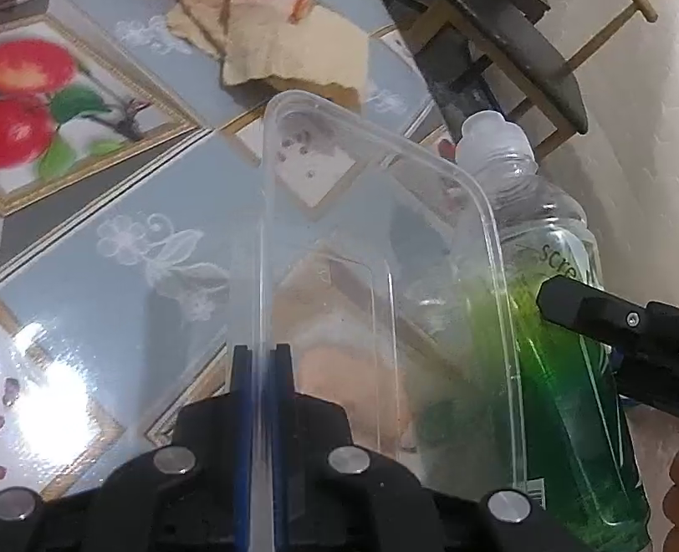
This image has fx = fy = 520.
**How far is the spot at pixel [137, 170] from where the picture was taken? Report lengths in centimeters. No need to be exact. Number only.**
21

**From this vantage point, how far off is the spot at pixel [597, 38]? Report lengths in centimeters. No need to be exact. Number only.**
108

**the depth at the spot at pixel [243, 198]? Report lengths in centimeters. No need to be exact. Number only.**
23

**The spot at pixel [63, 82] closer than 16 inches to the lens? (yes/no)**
yes

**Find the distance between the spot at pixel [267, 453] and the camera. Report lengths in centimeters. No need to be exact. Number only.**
10

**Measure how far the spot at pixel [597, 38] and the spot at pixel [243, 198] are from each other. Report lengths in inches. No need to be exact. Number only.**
49

